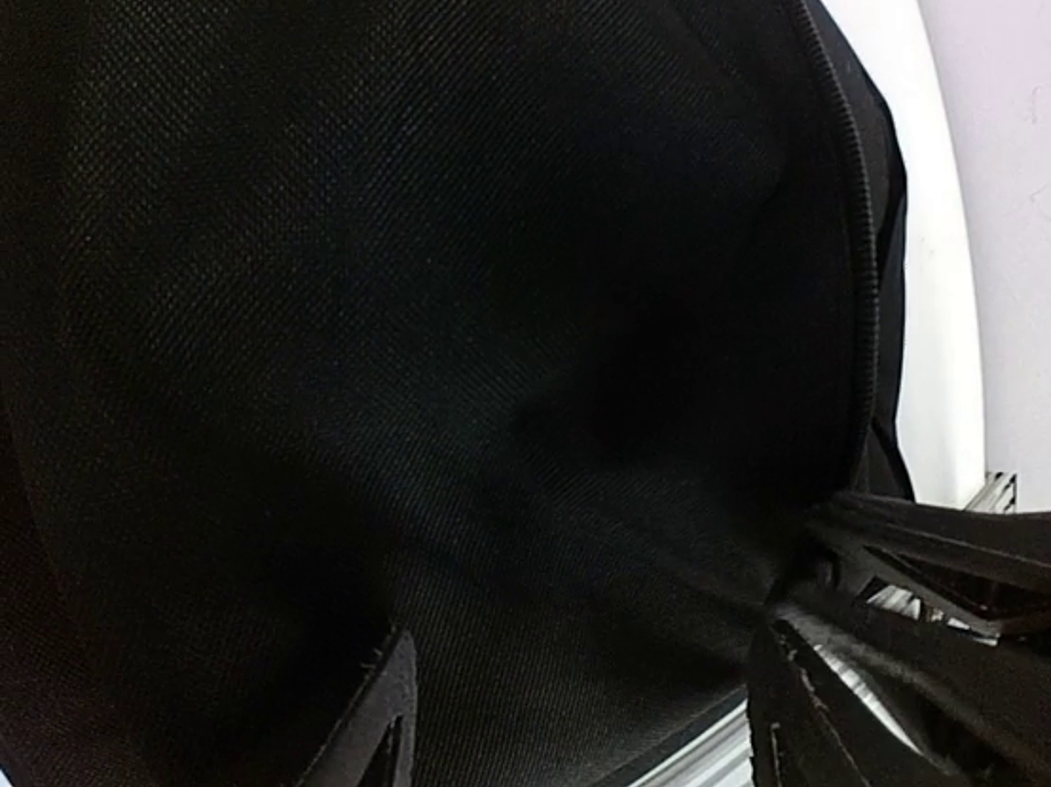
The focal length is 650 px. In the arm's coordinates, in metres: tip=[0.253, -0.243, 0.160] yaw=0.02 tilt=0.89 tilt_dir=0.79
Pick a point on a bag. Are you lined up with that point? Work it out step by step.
Bag: at (452, 219)
Going straight down, the gripper lands at: (526, 620)
Offset right in the image ≈ -0.022 m
Offset up in the image ≈ 0.066 m
Image right, in the arm's axes = (cos(yaw), sin(yaw)) = (cos(0.02), sin(0.02)) = (1.000, 0.020)
Image up, in the arm's axes = (-sin(yaw), cos(yaw)) = (-0.020, 1.000)
Move = offset right * image right + offset up * image up = -0.022 * (1.000, 0.020) + 0.066 * (-0.020, 1.000) = (-0.023, 0.066) m
New position = tip + move = (0.253, -0.243) + (-0.023, 0.066) = (0.230, -0.177) m
Length of the move = sqrt((-0.023)^2 + 0.066^2) = 0.070 m
Lined up (within 0.02 m)? 0.070 >= 0.02, so no
